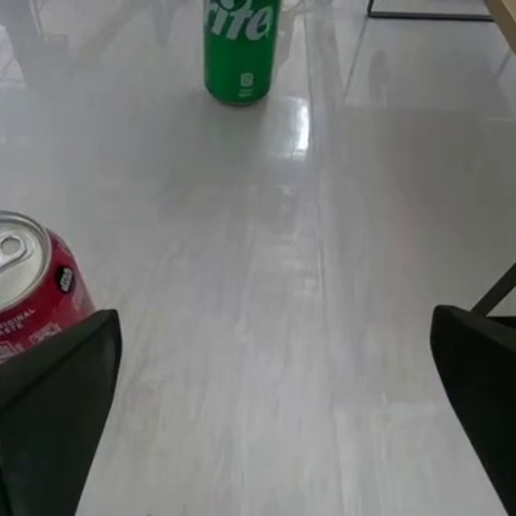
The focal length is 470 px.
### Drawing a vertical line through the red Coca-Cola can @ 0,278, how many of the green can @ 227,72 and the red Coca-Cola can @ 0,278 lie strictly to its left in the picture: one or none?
None

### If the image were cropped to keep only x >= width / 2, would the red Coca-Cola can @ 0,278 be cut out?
Yes

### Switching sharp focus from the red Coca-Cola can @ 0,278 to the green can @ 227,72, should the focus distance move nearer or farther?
Farther

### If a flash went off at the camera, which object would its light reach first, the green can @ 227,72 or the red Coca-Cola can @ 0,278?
The red Coca-Cola can

